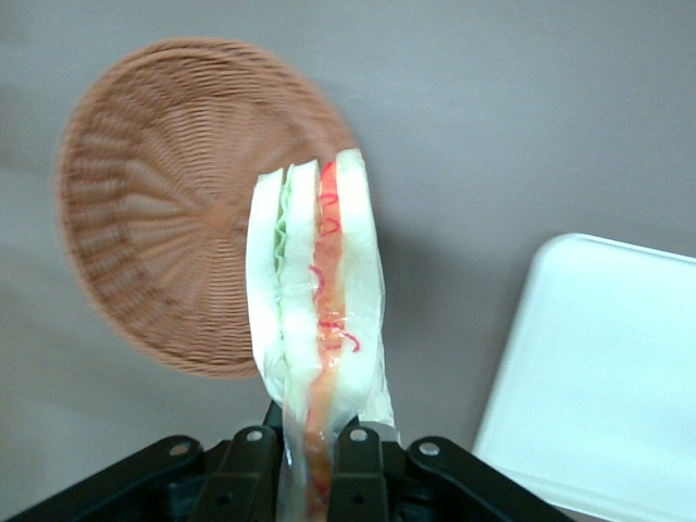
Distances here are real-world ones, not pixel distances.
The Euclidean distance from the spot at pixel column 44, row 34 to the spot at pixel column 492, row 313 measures 0.51 m.
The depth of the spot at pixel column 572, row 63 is 0.34 m.
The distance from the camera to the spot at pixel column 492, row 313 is 0.40 m.
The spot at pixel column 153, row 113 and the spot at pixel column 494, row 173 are 0.31 m apart.
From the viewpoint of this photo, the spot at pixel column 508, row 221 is 0.38 m away.
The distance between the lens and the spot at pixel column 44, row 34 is 0.41 m.
